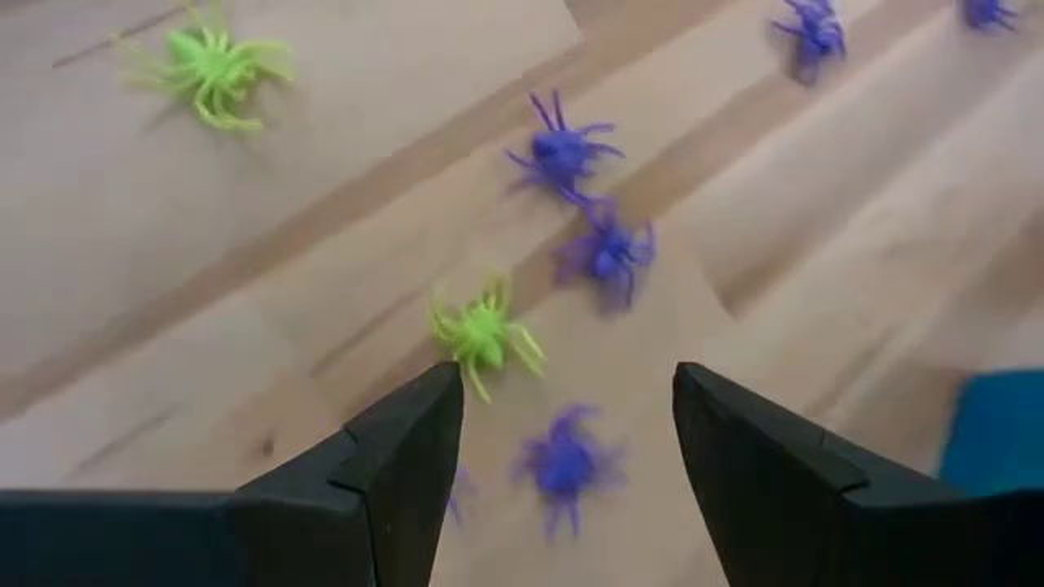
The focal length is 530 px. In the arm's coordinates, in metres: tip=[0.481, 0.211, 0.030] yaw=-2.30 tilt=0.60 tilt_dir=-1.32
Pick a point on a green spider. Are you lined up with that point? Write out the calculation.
Green spider: at (482, 333)
Going straight down, the gripper lands at: (516, 385)
Gap right in the image ≈ -0.010 m
Gap up in the image ≈ 0.014 m
Image right, in the arm's axes = (cos(yaw), sin(yaw)) = (cos(-2.30), sin(-2.30)) = (-0.666, -0.746)
Image up, in the arm's axes = (-sin(yaw), cos(yaw)) = (0.746, -0.666)
Move = gap right × image right + gap up × image up = -0.010 × (-0.666, -0.746) + 0.014 × (0.746, -0.666) = (0.017, -0.002) m
New position = tip + move = (0.481, 0.211) + (0.017, -0.002) = (0.498, 0.209) m
Length of the move = √(0.017² + (-0.002)²) = 0.017 m
Lined up (within 0.02 m)? 0.017 < 0.02, so yes
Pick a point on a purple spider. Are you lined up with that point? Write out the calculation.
Purple spider: at (563, 462)
Going straight down, the gripper lands at: (516, 385)
Gap right in the image ≈ 0.015 m
Gap up in the image ≈ -0.021 m
Image right, in the arm's axes = (cos(yaw), sin(yaw)) = (cos(-2.30), sin(-2.30)) = (-0.666, -0.746)
Image up, in the arm's axes = (-sin(yaw), cos(yaw)) = (0.746, -0.666)
Move = gap right × image right + gap up × image up = 0.015 × (-0.666, -0.746) + (-0.021) × (0.746, -0.666) = (-0.026, 0.003) m
New position = tip + move = (0.481, 0.211) + (-0.026, 0.003) = (0.455, 0.214) m
Length of the move = √((-0.026)² + 0.003²) = 0.026 m
Lined up (within 0.02 m)? 0.026 ≥ 0.02, so no
